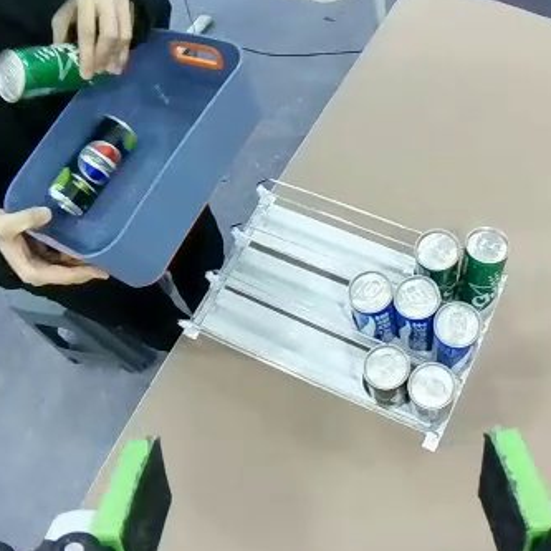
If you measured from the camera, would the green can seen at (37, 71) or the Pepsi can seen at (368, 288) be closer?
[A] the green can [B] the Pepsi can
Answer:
A
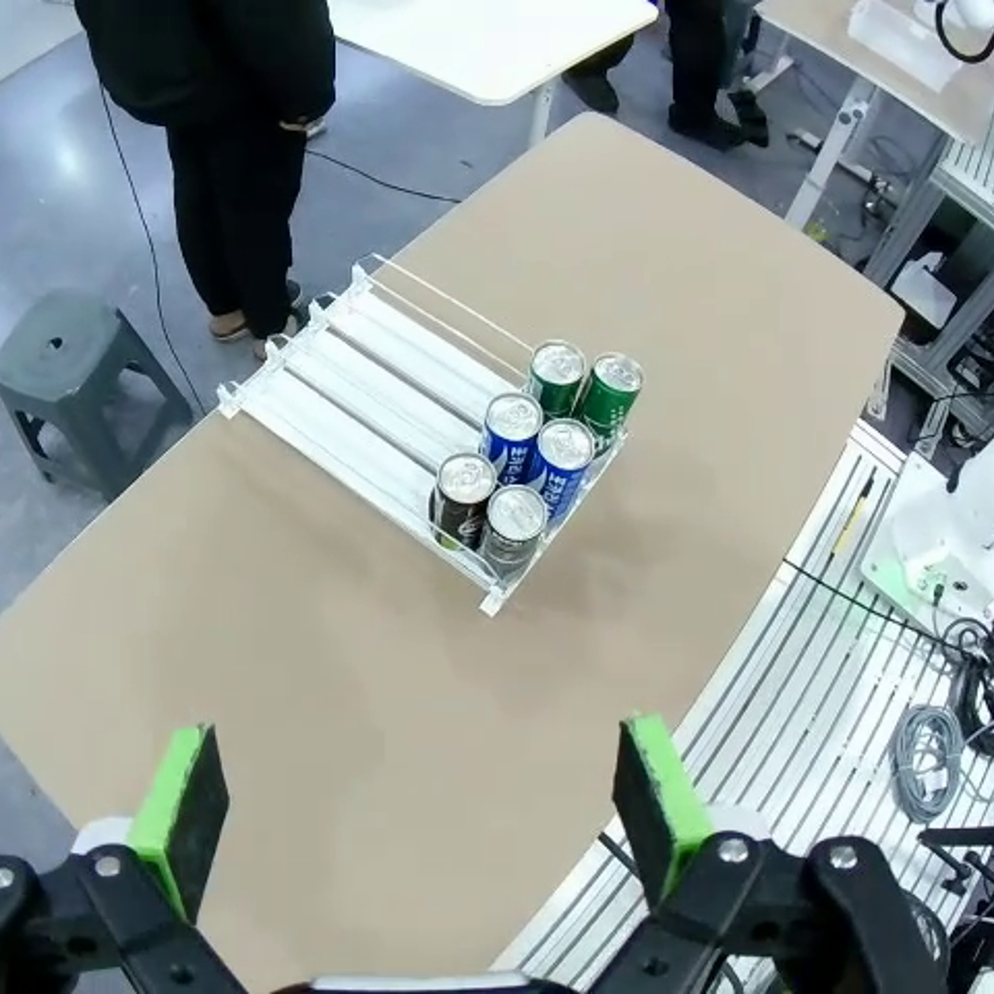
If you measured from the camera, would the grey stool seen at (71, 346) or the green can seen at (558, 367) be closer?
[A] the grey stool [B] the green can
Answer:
B
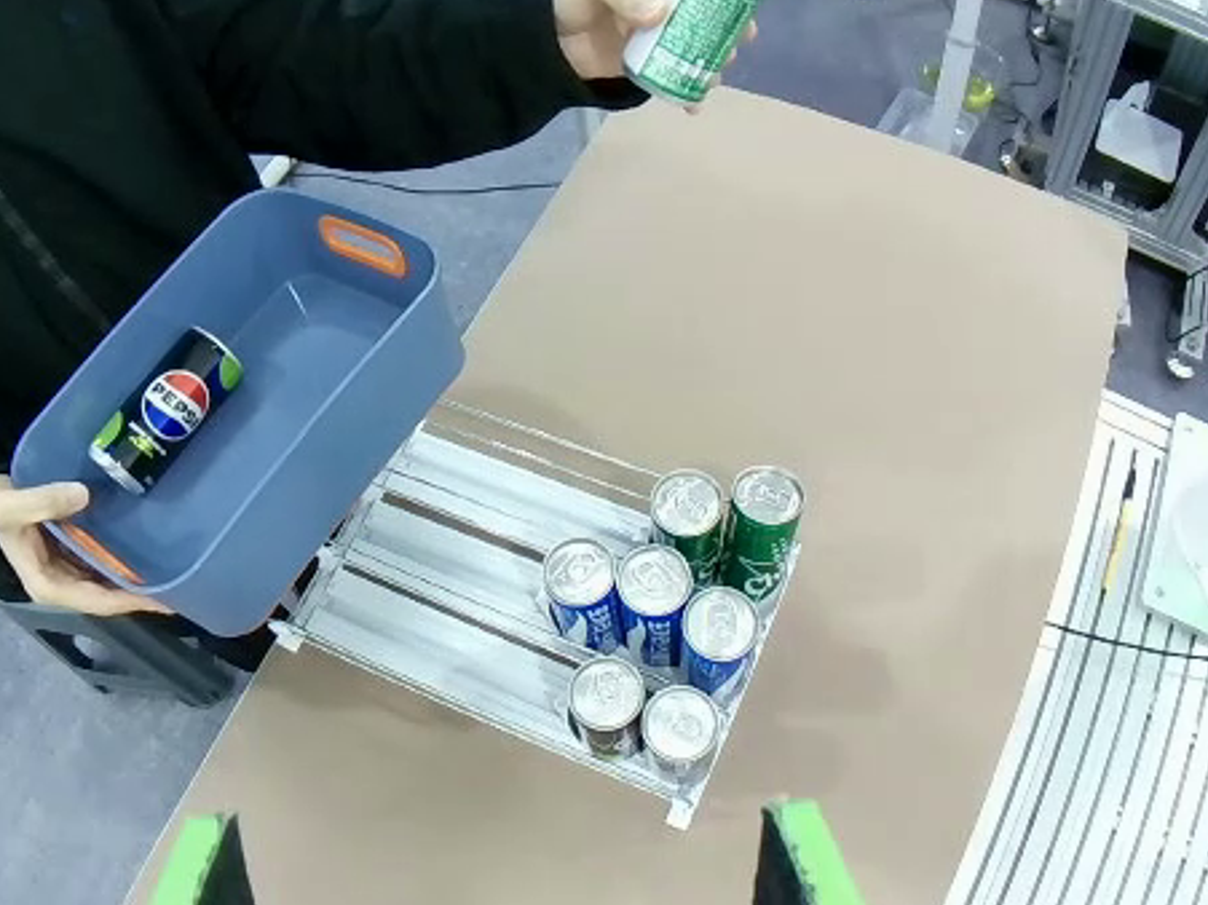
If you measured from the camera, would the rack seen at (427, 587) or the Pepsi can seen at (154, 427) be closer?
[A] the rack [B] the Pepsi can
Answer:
B
